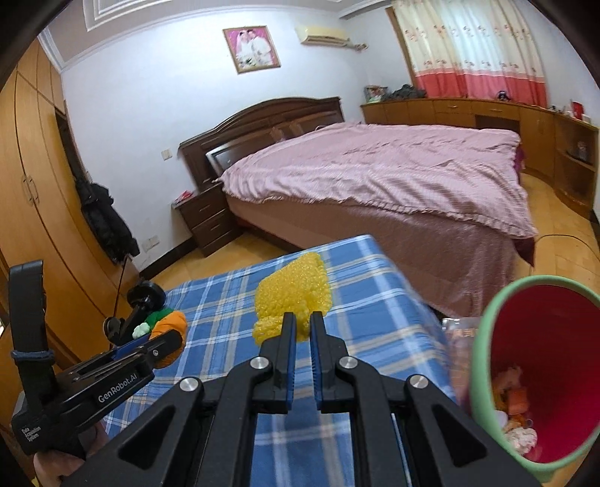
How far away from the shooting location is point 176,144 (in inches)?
66.50

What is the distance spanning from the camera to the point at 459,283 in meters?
0.560

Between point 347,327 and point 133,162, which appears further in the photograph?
point 133,162

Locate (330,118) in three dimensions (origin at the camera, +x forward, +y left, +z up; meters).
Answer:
(2.490, -0.378, 1.790)

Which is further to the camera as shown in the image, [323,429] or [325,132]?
[325,132]

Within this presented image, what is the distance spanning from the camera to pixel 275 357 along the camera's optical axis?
0.275 ft

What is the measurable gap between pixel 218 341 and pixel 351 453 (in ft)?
0.774

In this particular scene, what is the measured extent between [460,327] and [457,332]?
0.057 ft

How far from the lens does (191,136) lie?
5.729ft

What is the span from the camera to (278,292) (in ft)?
0.504

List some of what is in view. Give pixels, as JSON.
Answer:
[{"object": "yellow foam net", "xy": [293, 299]}]

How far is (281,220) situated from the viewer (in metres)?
1.275

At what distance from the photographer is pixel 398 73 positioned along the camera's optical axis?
7.534ft

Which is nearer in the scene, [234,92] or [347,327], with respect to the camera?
[347,327]

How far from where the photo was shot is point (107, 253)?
1.169 m

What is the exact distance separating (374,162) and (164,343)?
1.106 m

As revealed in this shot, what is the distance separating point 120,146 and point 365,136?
85.29 inches

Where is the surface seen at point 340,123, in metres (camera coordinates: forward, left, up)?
(2.523, -0.505, 1.741)
